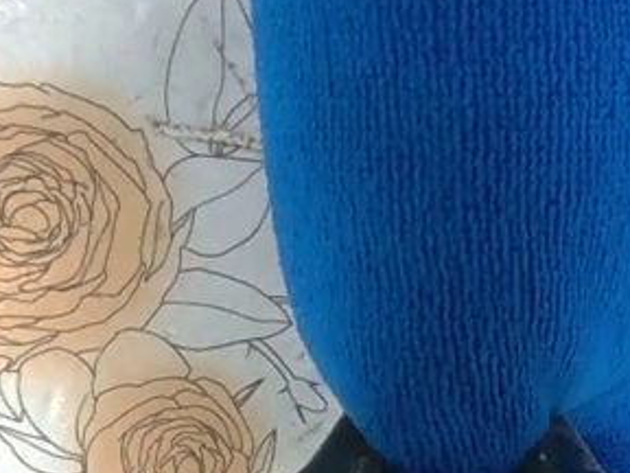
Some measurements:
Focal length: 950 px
What's the camera depth reading for the spot at pixel 372,228? Round it. 4 inches.
Which lies at a shorter distance from the camera: the spot at pixel 53,187 or the spot at pixel 471,425? The spot at pixel 471,425 is nearer.
Determine whether the spot at pixel 27,117 or the spot at pixel 596,283 is closer to the camera. Going with the spot at pixel 596,283.
Can you estimate how far the spot at pixel 195,441 is from the spot at pixel 596,283? Round it. Best guess: 3 inches.
Camera-to-spot at pixel 195,441 range? Round it. About 6 inches from the camera.
